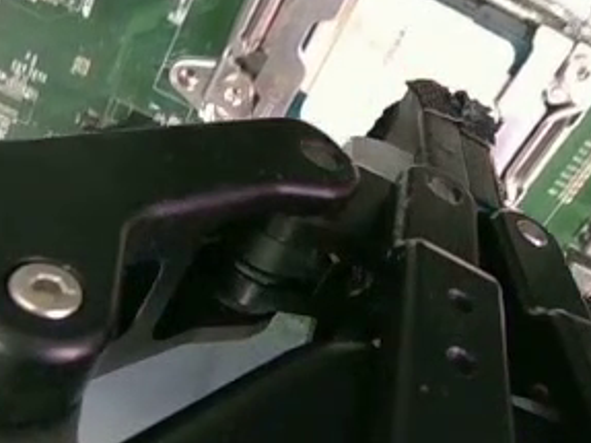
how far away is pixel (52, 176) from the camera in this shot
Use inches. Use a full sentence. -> From the viewpoint of this photo, pixel (52, 176) is 3.3in away.
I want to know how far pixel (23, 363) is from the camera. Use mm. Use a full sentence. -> The depth of pixel (23, 363) is 68mm.
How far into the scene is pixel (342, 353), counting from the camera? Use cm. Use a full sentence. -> The distance from the camera to pixel (342, 353) is 8.6cm.
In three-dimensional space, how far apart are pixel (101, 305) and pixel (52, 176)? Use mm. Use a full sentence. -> Taking depth into account, pixel (101, 305) and pixel (52, 176) are 18mm apart.
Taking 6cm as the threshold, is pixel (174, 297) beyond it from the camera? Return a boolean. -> true
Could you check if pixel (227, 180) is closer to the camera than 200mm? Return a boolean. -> true
